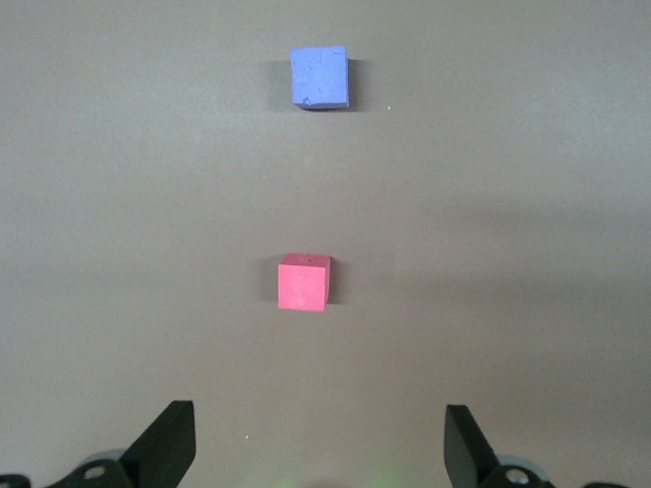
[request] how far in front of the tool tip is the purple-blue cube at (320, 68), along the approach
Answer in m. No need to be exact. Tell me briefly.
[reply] About 0.33 metres along the axis.
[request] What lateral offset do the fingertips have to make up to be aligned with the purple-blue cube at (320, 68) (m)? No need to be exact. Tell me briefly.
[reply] Estimate: 0.02 metres to the left.
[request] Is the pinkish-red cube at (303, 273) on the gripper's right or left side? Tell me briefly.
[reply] Easy: left.
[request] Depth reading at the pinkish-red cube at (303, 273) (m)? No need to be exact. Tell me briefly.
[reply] 0.53 metres or so.
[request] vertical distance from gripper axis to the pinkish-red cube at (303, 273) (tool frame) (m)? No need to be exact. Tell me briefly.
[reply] Move 0.02 metres up.
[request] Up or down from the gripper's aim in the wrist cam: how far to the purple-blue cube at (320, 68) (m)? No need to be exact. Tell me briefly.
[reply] A correction of 0.26 metres up.
